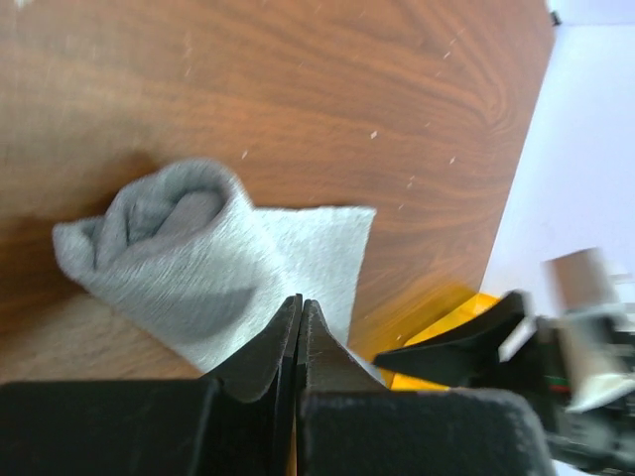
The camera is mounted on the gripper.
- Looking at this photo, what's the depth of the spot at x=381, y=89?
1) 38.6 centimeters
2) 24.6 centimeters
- 2) 24.6 centimeters
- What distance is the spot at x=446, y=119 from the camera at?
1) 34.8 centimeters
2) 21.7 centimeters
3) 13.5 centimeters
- 1) 34.8 centimeters
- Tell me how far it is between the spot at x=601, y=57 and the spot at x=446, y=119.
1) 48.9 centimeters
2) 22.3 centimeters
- 1) 48.9 centimeters
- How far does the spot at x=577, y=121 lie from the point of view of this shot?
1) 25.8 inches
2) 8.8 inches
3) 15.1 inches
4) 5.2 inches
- 1) 25.8 inches
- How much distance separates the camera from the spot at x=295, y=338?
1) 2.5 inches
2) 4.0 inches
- 2) 4.0 inches
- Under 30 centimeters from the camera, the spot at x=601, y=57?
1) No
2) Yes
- 1) No
